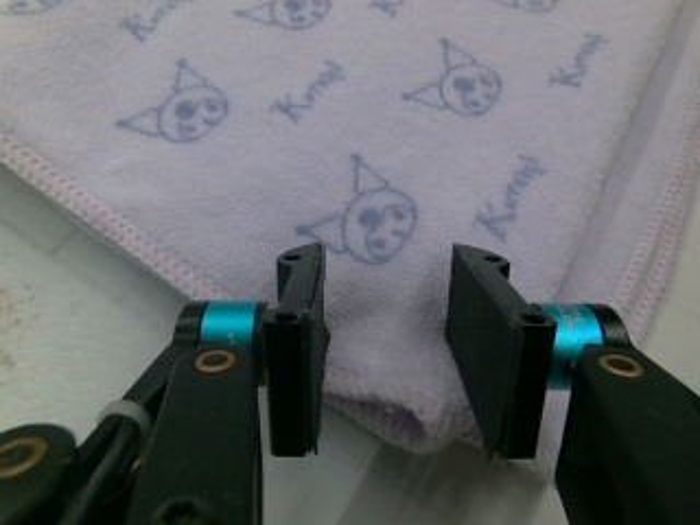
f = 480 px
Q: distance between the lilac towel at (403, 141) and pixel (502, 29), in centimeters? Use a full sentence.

A straight line from the lilac towel at (403, 141) to pixel (502, 29) would be 7.0 centimeters long.

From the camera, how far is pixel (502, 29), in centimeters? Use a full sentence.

Pixel (502, 29) has a depth from the camera of 16.7 centimeters.

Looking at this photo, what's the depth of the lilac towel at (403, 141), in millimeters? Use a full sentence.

The camera is separated from the lilac towel at (403, 141) by 134 millimeters.

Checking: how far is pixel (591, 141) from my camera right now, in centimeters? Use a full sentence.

Measured from the camera, pixel (591, 141) is 14.6 centimeters away.

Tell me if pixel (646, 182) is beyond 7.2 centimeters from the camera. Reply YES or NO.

YES

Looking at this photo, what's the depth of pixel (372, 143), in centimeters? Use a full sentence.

Measured from the camera, pixel (372, 143) is 13.0 centimeters away.

